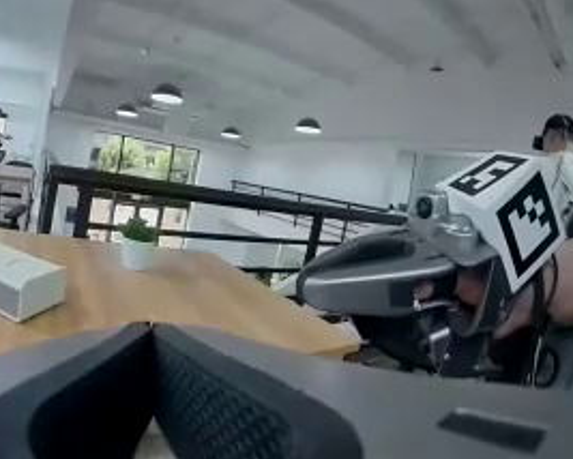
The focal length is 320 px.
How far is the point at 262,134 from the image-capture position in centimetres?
724.8

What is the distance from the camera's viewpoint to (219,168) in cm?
718.4

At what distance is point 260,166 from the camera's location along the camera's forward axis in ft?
24.20

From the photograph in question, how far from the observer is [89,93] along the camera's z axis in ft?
17.26

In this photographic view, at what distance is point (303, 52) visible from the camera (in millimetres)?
6187

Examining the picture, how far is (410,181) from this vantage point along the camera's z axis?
7.43 meters

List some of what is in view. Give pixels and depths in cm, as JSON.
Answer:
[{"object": "box", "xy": [3, 279], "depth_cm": 45.5}]

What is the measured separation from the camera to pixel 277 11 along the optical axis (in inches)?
185.87

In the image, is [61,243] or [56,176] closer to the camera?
[61,243]

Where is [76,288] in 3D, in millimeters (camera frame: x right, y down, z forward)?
(-501, 168, 693)

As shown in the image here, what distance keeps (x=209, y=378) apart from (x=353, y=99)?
7.64 m

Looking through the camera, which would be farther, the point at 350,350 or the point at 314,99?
the point at 314,99

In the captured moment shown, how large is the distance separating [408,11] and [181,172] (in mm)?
5003

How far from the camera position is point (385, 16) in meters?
4.75

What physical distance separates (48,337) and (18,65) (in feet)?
20.57

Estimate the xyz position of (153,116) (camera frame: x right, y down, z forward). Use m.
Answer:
(-2.569, -2.263, 5.873)

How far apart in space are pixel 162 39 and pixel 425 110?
218.02 inches

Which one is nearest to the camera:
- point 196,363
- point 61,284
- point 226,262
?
point 196,363
